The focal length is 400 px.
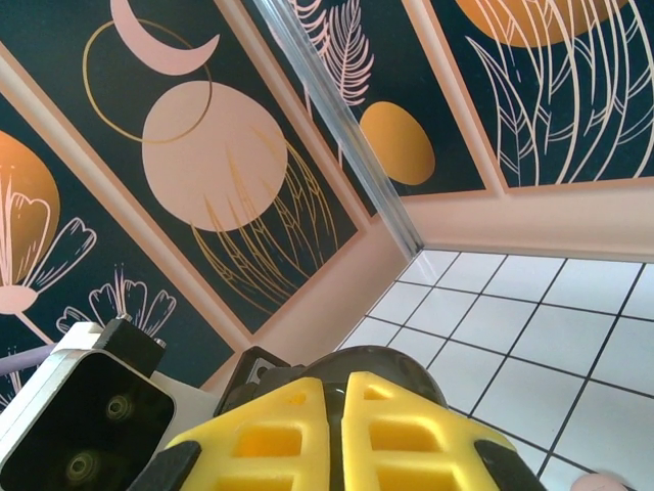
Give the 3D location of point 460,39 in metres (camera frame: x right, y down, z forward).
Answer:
(0.182, -0.286, 0.544)

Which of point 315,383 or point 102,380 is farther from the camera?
point 102,380

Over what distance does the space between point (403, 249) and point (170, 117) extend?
55.1cm

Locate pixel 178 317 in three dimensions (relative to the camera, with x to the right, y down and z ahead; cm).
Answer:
(-24.6, 11.2, 66.6)

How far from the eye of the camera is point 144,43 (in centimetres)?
61.6

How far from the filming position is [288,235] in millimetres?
772

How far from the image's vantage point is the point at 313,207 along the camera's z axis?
79.8 cm

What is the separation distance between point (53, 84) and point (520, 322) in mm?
737

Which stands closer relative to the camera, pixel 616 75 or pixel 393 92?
pixel 616 75

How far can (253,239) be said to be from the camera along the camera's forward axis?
2.409 ft

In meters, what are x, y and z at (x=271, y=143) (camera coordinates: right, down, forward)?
(-0.102, -0.195, 0.744)

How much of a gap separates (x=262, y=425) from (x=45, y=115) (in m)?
0.65

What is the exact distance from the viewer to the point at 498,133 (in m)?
0.60

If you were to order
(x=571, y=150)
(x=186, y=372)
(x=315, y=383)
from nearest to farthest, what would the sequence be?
(x=315, y=383) < (x=571, y=150) < (x=186, y=372)

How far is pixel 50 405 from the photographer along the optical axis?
0.12 metres

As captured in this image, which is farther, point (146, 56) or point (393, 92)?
point (393, 92)

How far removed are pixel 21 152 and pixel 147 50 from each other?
23.6cm

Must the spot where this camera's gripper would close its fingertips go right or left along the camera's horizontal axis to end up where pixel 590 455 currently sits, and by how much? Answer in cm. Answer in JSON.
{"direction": "right", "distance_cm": 25.9}

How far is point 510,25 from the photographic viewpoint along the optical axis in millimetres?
489

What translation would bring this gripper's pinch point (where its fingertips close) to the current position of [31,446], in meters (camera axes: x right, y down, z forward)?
(-0.085, 0.021, 0.019)

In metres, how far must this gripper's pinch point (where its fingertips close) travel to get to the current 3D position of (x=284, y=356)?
0.71

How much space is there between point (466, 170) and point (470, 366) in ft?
1.08

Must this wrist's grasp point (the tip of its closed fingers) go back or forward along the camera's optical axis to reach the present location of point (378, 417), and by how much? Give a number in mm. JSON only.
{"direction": "back", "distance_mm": 23}

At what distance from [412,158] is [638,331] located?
0.45 metres

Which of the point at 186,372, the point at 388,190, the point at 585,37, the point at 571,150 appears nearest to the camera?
the point at 585,37

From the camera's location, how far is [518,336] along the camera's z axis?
556 mm

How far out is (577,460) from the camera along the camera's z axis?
398mm
